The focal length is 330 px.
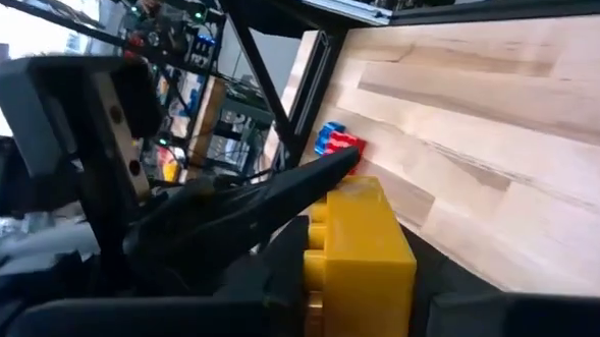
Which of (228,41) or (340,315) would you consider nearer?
(340,315)

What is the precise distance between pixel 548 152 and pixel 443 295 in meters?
0.26

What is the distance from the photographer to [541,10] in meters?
0.28

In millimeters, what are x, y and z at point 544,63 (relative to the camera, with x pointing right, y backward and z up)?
(206, -270, 89)

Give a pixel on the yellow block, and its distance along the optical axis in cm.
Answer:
(359, 249), 7.0 cm

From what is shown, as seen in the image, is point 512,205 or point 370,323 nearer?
point 370,323

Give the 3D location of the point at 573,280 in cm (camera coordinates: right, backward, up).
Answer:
(19.0, -21.8, -7.8)

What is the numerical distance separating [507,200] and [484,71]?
0.13 meters

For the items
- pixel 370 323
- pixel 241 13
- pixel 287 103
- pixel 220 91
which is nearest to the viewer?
pixel 370 323

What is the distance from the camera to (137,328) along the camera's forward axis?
0.04m

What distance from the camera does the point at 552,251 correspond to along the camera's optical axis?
0.764 feet

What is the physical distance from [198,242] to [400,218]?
28.2cm

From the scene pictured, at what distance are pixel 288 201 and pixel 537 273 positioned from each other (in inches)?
8.83

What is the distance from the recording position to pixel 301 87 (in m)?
0.62

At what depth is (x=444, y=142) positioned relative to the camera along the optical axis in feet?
1.11

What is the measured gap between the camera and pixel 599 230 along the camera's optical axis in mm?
213

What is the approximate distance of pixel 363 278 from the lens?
6.6 centimetres

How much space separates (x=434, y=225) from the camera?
327mm
